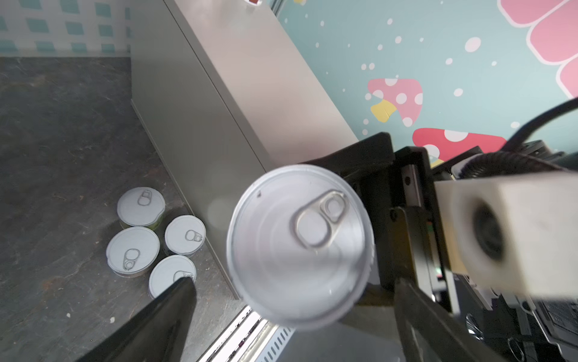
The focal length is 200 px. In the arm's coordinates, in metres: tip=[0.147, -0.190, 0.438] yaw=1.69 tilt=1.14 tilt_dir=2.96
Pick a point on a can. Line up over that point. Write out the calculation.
Can: at (299, 235)
Going straight down, the gripper lands at: (282, 293)
Error right in the image ≈ 0.002 m
Error up in the image ≈ 0.024 m
Image right, in the arm's axes = (cos(yaw), sin(yaw)) = (cos(1.69), sin(1.69)) = (-0.119, 0.993)
Image up, in the arm's axes = (-sin(yaw), cos(yaw)) = (-0.993, -0.119)
Move = error right × image right + error up × image up = 0.002 × (-0.119, 0.993) + 0.024 × (-0.993, -0.119) = (-0.024, -0.001) m
New position = tip + move = (0.147, -0.190) + (-0.024, -0.001) = (0.123, -0.191) m
Length of the move = √((-0.024)² + (-0.001)²) = 0.024 m
Already lined up (within 0.02 m)? 0.024 ≥ 0.02, so no
